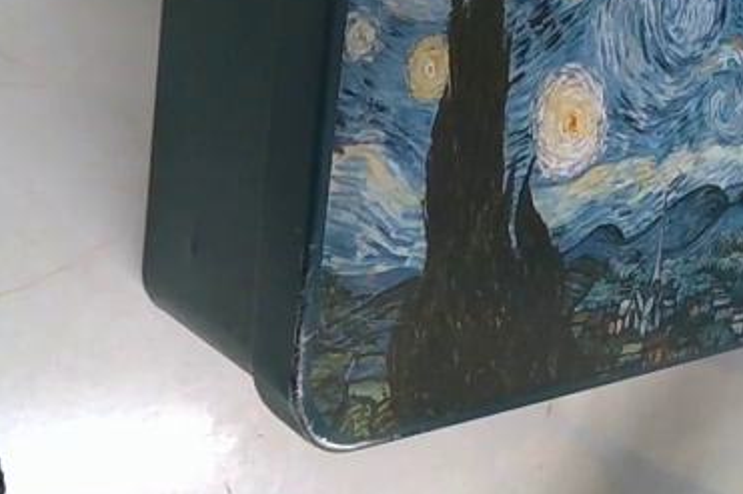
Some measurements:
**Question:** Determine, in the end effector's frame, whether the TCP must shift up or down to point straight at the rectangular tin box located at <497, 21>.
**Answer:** Up

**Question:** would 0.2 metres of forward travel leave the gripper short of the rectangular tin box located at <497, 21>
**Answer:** No

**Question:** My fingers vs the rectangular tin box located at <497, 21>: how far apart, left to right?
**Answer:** Right: 2.1 centimetres

